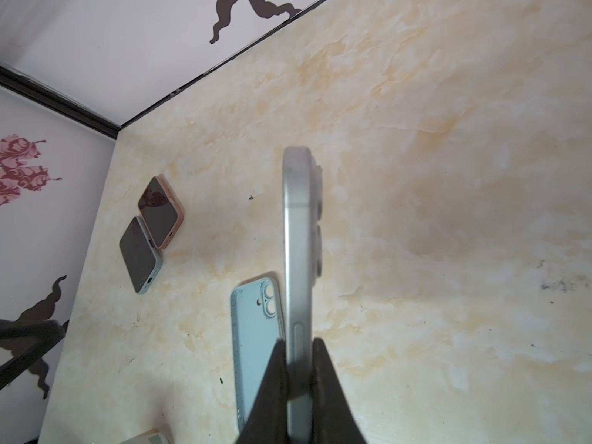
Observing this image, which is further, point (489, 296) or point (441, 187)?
point (441, 187)

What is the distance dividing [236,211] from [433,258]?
0.27 meters

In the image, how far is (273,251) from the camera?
32.4 centimetres

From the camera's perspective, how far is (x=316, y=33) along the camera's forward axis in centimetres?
37.8

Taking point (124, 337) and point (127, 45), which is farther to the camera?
point (127, 45)

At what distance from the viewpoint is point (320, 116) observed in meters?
0.33

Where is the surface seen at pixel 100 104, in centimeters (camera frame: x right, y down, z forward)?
(-53.3, -30.0, 67.8)

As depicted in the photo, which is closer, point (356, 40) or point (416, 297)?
point (416, 297)

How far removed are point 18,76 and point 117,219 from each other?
0.40 m

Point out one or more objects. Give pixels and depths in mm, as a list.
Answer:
- phone (297,246): 68 mm

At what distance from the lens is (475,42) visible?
0.25 meters

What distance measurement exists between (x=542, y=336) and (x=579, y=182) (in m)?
0.11

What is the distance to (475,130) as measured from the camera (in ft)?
0.75

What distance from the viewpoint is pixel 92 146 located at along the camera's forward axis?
73.3 cm

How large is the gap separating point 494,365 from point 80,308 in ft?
2.45

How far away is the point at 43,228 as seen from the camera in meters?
0.63

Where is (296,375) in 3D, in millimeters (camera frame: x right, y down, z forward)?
(0, 42, 75)

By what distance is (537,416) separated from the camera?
0.17 metres
